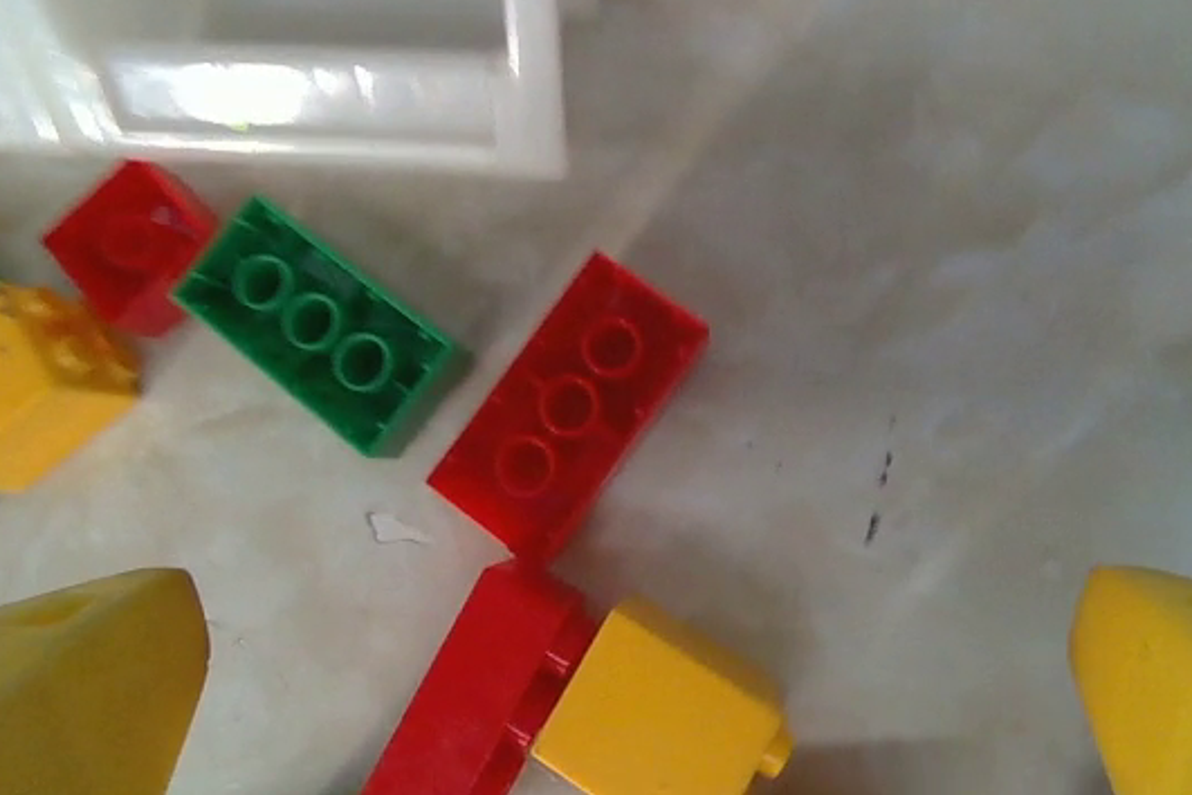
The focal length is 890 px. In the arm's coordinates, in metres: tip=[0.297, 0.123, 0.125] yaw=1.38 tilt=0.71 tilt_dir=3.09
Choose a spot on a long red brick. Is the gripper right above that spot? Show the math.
Long red brick: at (571, 407)
Spot straight below the gripper: (697, 555)
Error right in the picture ≈ -0.026 m
Error up in the picture ≈ 0.033 m
Picture right, in the arm's axes = (cos(yaw), sin(yaw)) = (cos(1.38), sin(1.38)) = (0.190, 0.982)
Picture up, in the arm's axes = (-sin(yaw), cos(yaw)) = (-0.982, 0.190)
Move = error right * picture right + error up * picture up = -0.026 * (0.190, 0.982) + 0.033 * (-0.982, 0.190) = (-0.037, -0.019) m
New position = tip + move = (0.297, 0.123) + (-0.037, -0.019) = (0.260, 0.104) m
Distance to move = sqrt((-0.037)^2 + (-0.019)^2) = 0.042 m
Lined up (within 0.02 m)? 0.042 >= 0.02, so no
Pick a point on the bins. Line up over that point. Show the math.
Bins: at (535, 1)
Spot straight below the gripper: (697, 555)
Error right in the picture ≈ -0.026 m
Error up in the picture ≈ 0.108 m
Picture right, in the arm's axes = (cos(yaw), sin(yaw)) = (cos(1.38), sin(1.38)) = (0.190, 0.982)
Picture up, in the arm's axes = (-sin(yaw), cos(yaw)) = (-0.982, 0.190)
Move = error right * picture right + error up * picture up = -0.026 * (0.190, 0.982) + 0.108 * (-0.982, 0.190) = (-0.111, -0.005) m
New position = tip + move = (0.297, 0.123) + (-0.111, -0.005) = (0.186, 0.118) m
Distance to move = sqrt((-0.111)^2 + (-0.005)^2) = 0.111 m
Lined up before the move (within 0.02 m)? 0.111 >= 0.02, so no
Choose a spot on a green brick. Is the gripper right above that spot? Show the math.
Green brick: at (317, 324)
Spot straight below the gripper: (697, 555)
Error right in the picture ≈ -0.087 m
Error up in the picture ≈ 0.054 m
Picture right, in the arm's axes = (cos(yaw), sin(yaw)) = (cos(1.38), sin(1.38)) = (0.190, 0.982)
Picture up, in the arm's axes = (-sin(yaw), cos(yaw)) = (-0.982, 0.190)
Move = error right * picture right + error up * picture up = -0.087 * (0.190, 0.982) + 0.054 * (-0.982, 0.190) = (-0.070, -0.075) m
New position = tip + move = (0.297, 0.123) + (-0.070, -0.075) = (0.227, 0.048) m
Distance to move = sqrt((-0.070)^2 + (-0.075)^2) = 0.103 m
Lined up (within 0.02 m)? 0.103 >= 0.02, so no
